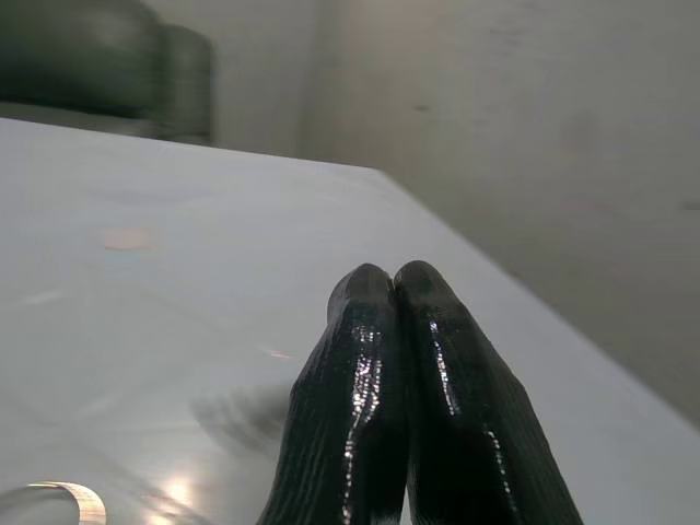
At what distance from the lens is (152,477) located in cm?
19.6

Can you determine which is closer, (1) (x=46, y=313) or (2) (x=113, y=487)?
(2) (x=113, y=487)

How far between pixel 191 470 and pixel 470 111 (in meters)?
0.767

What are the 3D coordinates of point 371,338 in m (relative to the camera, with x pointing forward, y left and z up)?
(0.069, -0.003, -0.012)

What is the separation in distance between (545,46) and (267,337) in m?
0.737

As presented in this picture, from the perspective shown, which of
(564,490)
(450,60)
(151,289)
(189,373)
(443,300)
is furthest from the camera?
(450,60)

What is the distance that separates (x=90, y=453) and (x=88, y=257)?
199 mm

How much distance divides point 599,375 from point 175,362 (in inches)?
12.05

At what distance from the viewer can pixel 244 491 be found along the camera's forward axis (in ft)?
0.647

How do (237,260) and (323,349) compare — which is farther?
(237,260)

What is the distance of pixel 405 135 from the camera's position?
940 mm

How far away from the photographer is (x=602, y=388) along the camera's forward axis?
324 mm

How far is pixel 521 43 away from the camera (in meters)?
0.781

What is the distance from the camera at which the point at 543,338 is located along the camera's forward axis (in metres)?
0.375

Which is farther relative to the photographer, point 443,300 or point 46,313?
point 46,313

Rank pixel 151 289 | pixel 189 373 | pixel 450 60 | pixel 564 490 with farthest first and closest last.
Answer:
pixel 450 60, pixel 151 289, pixel 189 373, pixel 564 490

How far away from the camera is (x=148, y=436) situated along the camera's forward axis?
21.4 cm

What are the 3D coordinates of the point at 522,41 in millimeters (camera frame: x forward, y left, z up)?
(780, -304, 382)

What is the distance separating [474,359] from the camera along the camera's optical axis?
6.6 cm

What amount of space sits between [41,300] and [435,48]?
808 millimetres

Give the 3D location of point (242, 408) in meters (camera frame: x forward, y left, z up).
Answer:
(0.240, 0.058, -0.082)

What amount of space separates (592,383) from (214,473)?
10.69 inches

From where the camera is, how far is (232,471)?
20.5 centimetres
